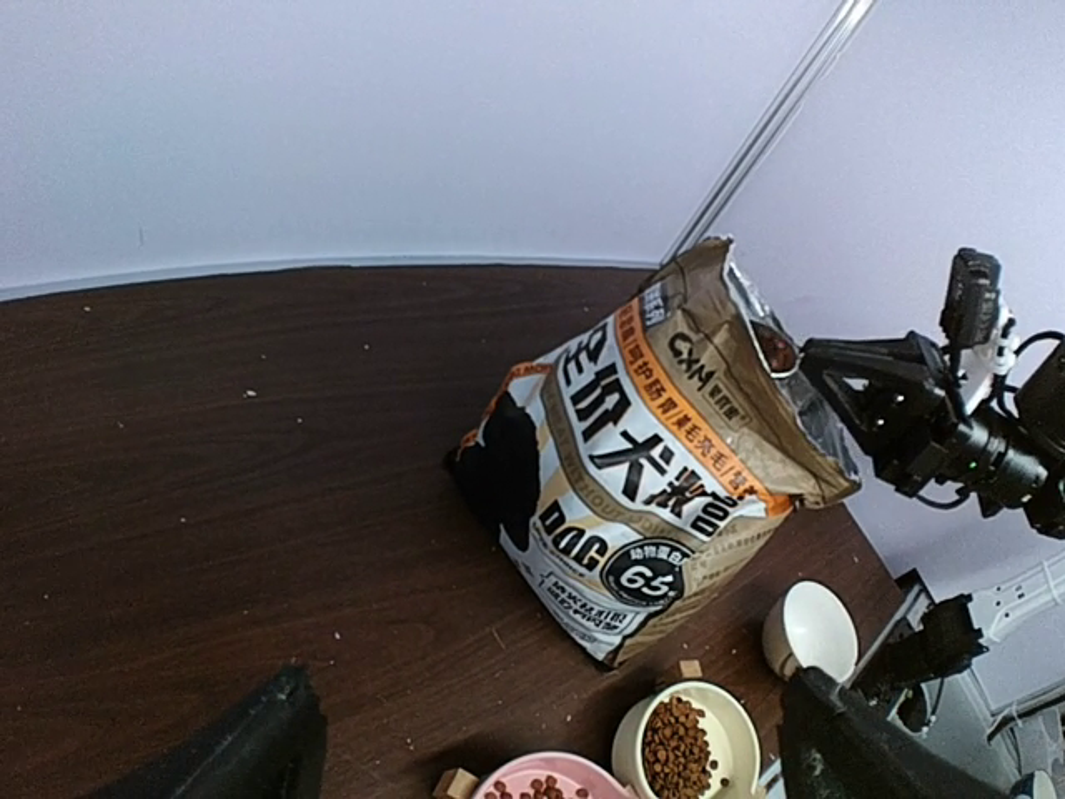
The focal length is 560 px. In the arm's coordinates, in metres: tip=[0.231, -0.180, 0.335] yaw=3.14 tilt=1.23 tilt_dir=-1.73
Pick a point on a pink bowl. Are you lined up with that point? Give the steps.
Pink bowl: pixel (574, 773)
Spot straight below the gripper: (354, 796)
Gap right in the picture ≈ 0.149 m
Gap up in the picture ≈ 0.031 m
Picture right, in the arm's axes = (cos(yaw), sin(yaw)) = (cos(3.14), sin(3.14)) = (-1.000, 0.002)
Picture up, in the arm's axes = (-sin(yaw), cos(yaw)) = (-0.002, -1.000)
Move = gap right × picture right + gap up × picture up = 0.149 × (-1.000, 0.002) + 0.031 × (-0.002, -1.000) = (-0.149, -0.031) m
New position = tip + move = (0.231, -0.180) + (-0.149, -0.031) = (0.082, -0.211) m
Distance to move = √((-0.149)² + (-0.031)²) = 0.152 m
Lined up (within 0.02 m)? 0.152 ≥ 0.02, so no
